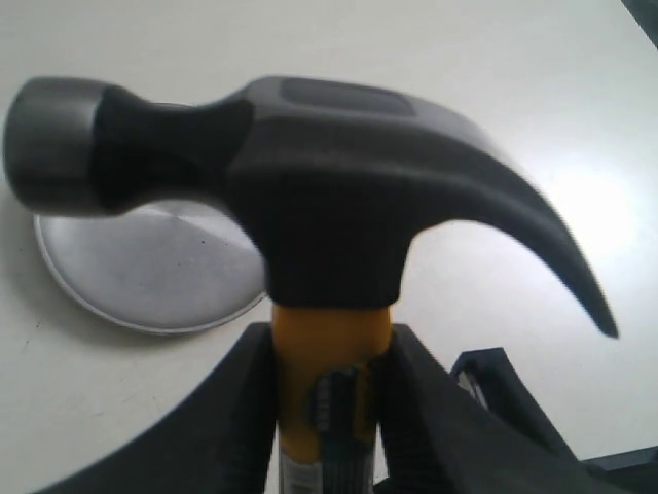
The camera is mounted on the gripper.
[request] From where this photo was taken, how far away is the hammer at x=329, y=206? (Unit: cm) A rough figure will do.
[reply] 8 cm
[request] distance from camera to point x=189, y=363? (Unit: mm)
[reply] 379 mm
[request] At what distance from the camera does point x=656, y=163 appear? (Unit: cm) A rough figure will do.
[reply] 68 cm
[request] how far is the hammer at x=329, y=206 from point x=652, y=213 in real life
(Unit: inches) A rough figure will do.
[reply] 27 in
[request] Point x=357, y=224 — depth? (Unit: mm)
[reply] 84 mm
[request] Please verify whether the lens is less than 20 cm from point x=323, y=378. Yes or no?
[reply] Yes
